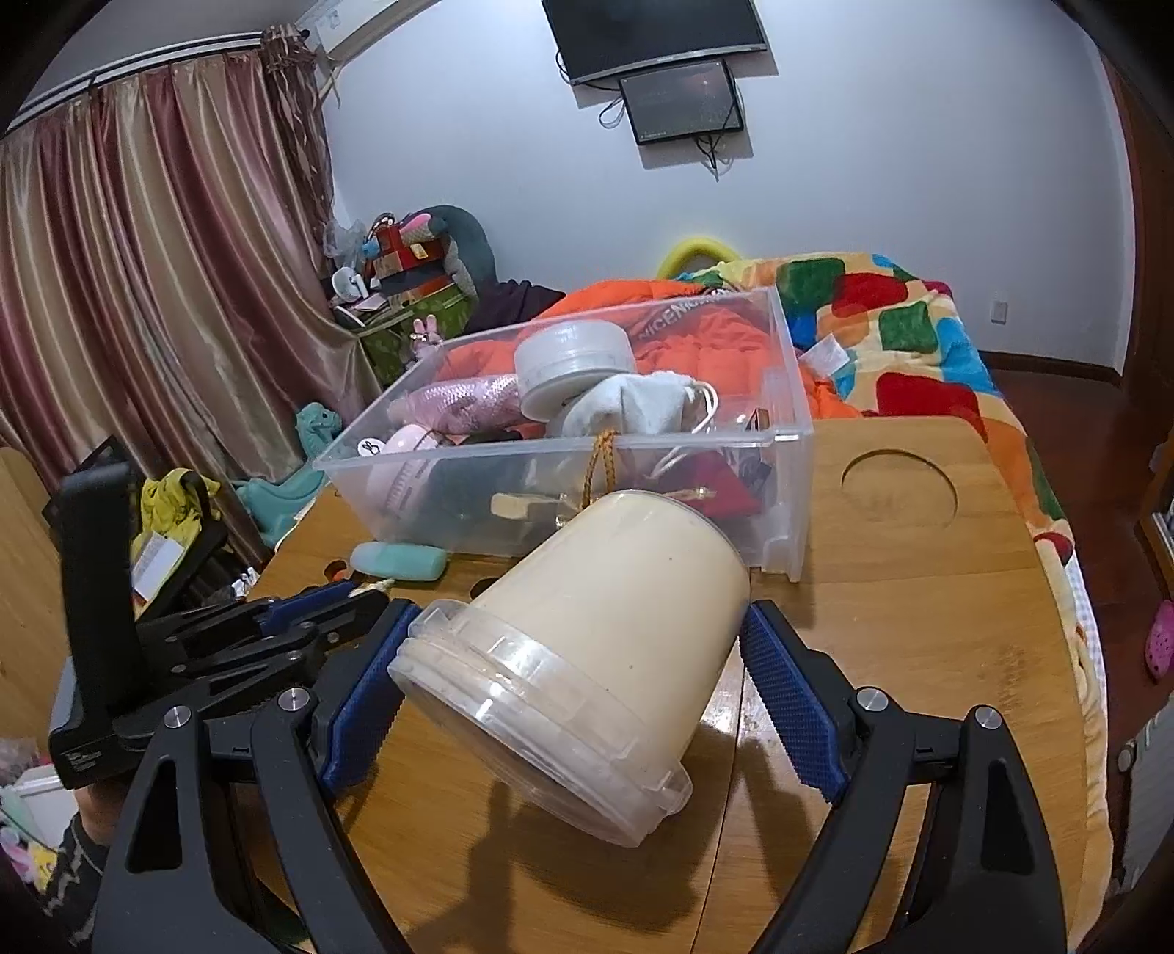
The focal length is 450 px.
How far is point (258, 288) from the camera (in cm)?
141.0
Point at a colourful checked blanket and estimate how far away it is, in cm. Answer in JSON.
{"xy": [902, 336], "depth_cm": 52.7}
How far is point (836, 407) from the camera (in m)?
0.38
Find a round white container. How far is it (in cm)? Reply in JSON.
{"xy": [560, 362], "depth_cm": 21.0}
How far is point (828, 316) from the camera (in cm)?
67.7
